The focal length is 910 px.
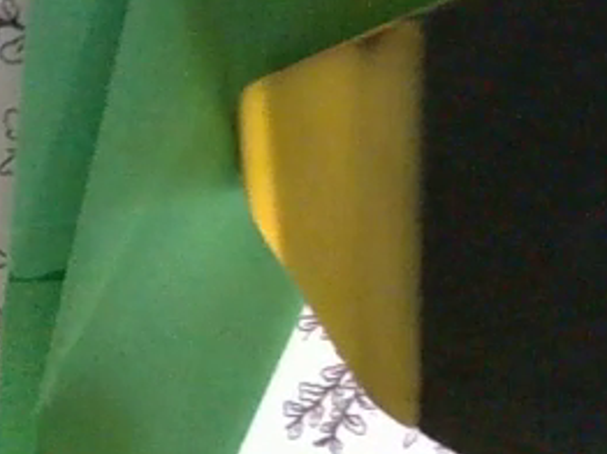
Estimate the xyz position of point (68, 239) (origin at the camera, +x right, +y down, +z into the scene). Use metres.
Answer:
(-0.026, 0.001, 0.100)

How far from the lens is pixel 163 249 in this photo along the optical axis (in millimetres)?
106

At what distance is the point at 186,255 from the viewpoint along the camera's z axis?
0.356 feet

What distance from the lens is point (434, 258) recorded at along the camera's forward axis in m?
0.075

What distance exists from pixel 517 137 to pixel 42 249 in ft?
0.180

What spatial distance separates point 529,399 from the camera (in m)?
0.074

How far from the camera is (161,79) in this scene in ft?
0.334

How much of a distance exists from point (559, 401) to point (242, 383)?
0.178ft

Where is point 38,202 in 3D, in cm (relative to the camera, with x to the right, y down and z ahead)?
(-2.9, -0.3, 9.7)

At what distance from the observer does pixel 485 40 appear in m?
0.068

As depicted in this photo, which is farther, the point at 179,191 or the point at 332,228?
the point at 179,191

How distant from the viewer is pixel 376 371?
0.268 feet

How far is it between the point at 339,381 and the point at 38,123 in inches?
2.26

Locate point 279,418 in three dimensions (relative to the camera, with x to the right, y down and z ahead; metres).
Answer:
(-0.003, 0.026, 0.123)

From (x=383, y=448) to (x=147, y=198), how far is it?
0.057m

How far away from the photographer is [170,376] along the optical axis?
11.1cm

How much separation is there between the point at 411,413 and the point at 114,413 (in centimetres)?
4.2

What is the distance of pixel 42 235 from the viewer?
0.322ft

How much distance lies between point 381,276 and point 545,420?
0.018 meters

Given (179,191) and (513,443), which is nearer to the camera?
(513,443)
